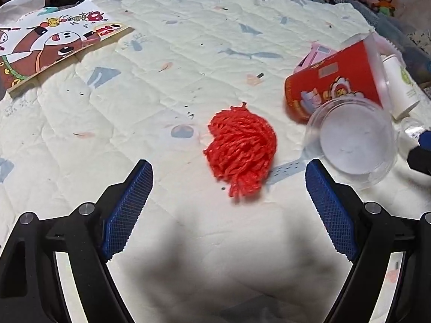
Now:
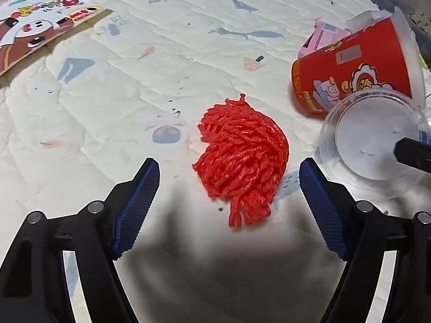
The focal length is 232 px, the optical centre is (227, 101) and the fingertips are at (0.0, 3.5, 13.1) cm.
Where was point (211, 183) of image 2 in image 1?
[217, 164]
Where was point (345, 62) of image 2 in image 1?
[325, 76]
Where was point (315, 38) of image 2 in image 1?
[309, 58]
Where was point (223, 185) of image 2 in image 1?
[226, 165]
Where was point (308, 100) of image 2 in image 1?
[297, 107]
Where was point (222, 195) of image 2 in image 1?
[225, 175]
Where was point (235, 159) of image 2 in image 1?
[235, 144]
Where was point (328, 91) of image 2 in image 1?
[312, 100]
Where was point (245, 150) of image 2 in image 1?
[243, 138]
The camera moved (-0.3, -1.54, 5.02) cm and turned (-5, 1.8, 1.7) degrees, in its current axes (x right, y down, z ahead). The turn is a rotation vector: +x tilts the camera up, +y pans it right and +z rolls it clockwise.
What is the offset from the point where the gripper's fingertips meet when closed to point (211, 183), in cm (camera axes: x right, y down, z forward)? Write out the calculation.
Same point in image 1: (217, 164)
Lens distortion: small
Without the rotation = (217, 164) rotated by (5, -1.8, -1.7) degrees = (211, 143)
Disparity in y = 143 - 183 = -40 px
Pixels from centre = 143 - 101 = 42 px
Depth = (focal length * move down - pixels from centre * move ahead) / disparity = (232 * (-1.54) - 42 * 5.02) / (-40) = (-357.28 - 210.84) / (-40) = -568.12 / (-40) = 14.2 cm
Right of the camera ≈ -1.0 cm
Down from the camera ≈ 5.2 cm
From the fingertips = (right, down, depth) - fingertips = (-1.0, 5.2, 14.2) - (0.0, 3.5, 13.1) = (-1.0, 1.7, 1.1) cm
Between the fingers? no
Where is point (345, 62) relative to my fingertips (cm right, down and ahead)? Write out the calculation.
Same point in image 1: (325, 76)
Lens distortion: too large to triangulate
Depth ≈ 16.5 cm
Right of the camera ≈ 9.4 cm
Down from the camera ≈ -3.1 cm
From the fingertips = (right, down, depth) - fingertips = (9.4, -3.1, 16.5) - (0.0, 3.5, 13.1) = (9.4, -6.6, 3.4) cm
Between the fingers? no
